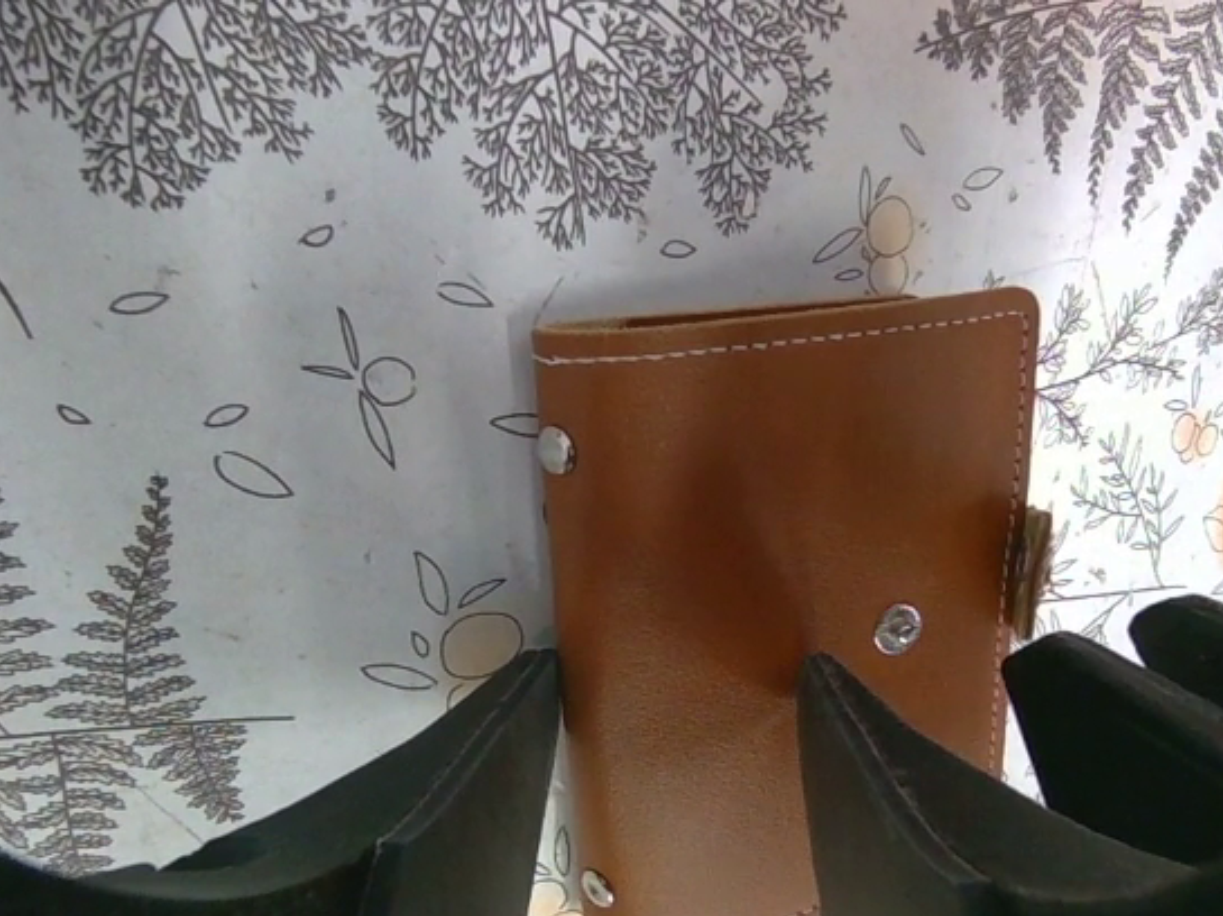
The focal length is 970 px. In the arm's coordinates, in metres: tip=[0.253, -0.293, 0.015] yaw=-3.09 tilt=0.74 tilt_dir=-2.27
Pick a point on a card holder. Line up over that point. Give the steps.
Card holder: at (782, 450)
Going straight down, the gripper lands at: (677, 670)
Gap right in the image ≈ 0.015 m
Gap up in the image ≈ 0.034 m
Image right, in the arm's axes = (cos(yaw), sin(yaw)) = (cos(-3.09), sin(-3.09)) = (-0.999, -0.052)
Image up, in the arm's axes = (-sin(yaw), cos(yaw)) = (0.052, -0.999)
Move = gap right * image right + gap up * image up = 0.015 * (-0.999, -0.052) + 0.034 * (0.052, -0.999) = (-0.013, -0.035) m
New position = tip + move = (0.253, -0.293) + (-0.013, -0.035) = (0.240, -0.328) m
Distance to move = sqrt((-0.013)^2 + (-0.035)^2) = 0.037 m
Lined up already (within 0.02 m)? 0.037 >= 0.02, so no
